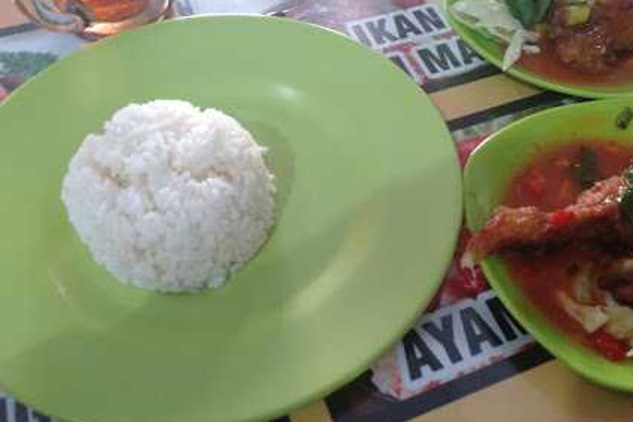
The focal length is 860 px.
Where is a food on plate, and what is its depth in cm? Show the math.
Pixel: (170, 196)
Endpoints: (63, 183), (274, 210)
Apparent size = √((274 − 63)² + (210 − 183)²) = 213 px
Actual size ≈ 10.5 cm
Depth = focal length × actual size / apparent size = 860 × 10.5 / 213 = 42.4 cm
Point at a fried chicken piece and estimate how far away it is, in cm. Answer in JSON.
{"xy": [612, 222], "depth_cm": 41.8}
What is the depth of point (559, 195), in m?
0.463
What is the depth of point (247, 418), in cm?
36.3
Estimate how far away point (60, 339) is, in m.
0.381
